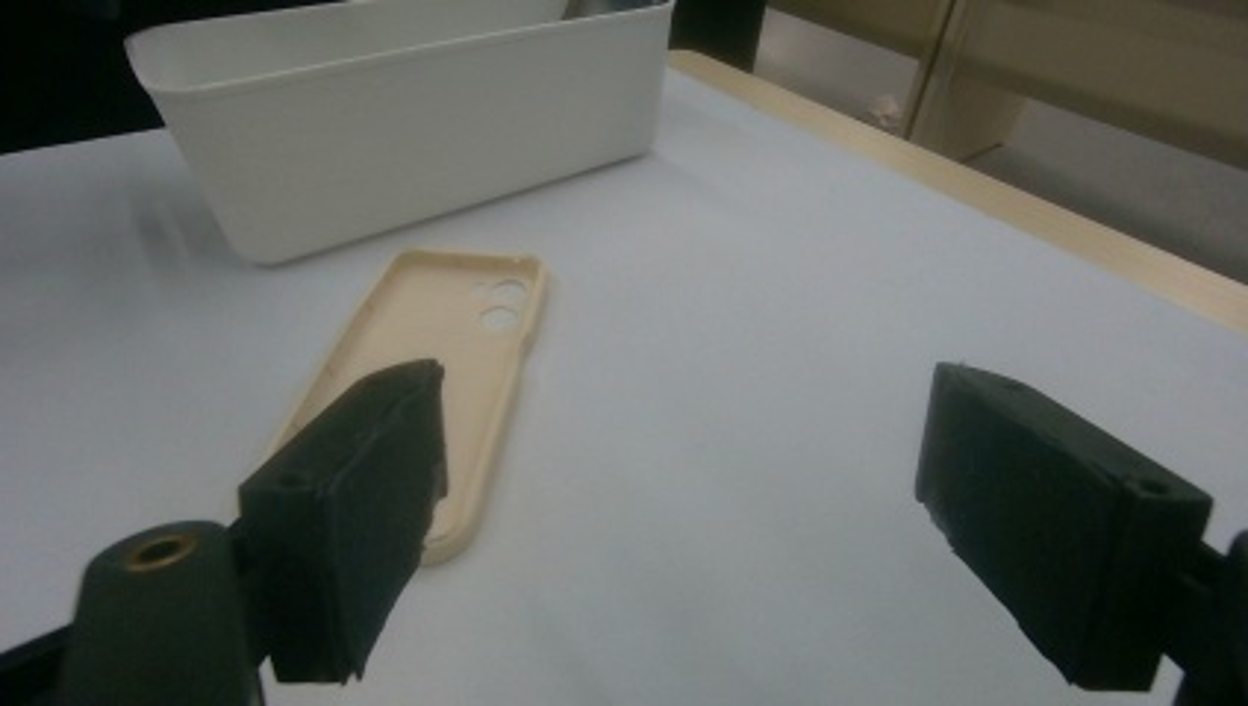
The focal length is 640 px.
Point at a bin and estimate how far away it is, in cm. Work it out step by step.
Position in the image: (413, 133)
Opposite edges: (181, 149), (660, 87)
Size in the image = √((660 − 181)² + (149 − 87)²) = 483 px
Physical size ≈ 25.4 cm
Distance from the camera = focal length × physical size ÷ size in the image = 640 × 25.4 ÷ 483 = 33.7 cm
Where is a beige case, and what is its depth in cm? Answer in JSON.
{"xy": [457, 330], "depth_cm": 29.2}
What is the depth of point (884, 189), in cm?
40.7
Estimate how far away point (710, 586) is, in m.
0.206
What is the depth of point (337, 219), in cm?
32.5
